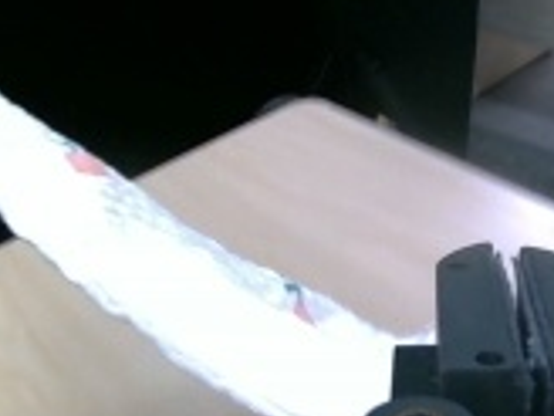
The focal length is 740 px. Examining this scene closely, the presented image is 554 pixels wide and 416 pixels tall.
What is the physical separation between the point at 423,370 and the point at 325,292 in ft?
1.418

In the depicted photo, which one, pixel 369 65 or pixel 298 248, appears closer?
pixel 298 248

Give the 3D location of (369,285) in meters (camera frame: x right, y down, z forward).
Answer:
(0.066, 0.054, 0.513)

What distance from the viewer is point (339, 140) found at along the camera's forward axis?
0.688 metres

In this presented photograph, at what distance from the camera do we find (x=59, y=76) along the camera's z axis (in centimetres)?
110.2

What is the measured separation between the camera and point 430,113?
1.549 meters

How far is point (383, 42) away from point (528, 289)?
137.6 centimetres

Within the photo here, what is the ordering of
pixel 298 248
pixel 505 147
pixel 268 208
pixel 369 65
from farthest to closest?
1. pixel 505 147
2. pixel 369 65
3. pixel 268 208
4. pixel 298 248

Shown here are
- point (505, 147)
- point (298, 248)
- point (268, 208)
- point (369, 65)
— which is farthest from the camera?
point (505, 147)

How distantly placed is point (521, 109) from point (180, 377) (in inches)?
71.53

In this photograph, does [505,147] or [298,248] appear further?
[505,147]

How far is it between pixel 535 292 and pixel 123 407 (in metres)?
0.413

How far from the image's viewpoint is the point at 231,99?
1285mm

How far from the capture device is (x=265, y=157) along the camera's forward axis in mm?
689

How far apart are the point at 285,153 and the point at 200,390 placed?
27.9 cm

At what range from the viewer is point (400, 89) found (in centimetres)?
148.8

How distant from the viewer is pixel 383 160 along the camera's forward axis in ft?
2.114

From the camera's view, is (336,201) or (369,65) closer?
(336,201)

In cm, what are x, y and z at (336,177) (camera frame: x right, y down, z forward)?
(5.2, -2.6, 63.8)

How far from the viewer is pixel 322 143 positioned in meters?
0.689

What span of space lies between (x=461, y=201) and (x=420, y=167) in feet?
0.213

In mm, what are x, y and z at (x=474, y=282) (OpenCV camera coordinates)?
(26, 10, 94)

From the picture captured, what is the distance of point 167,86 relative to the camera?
1.206 m
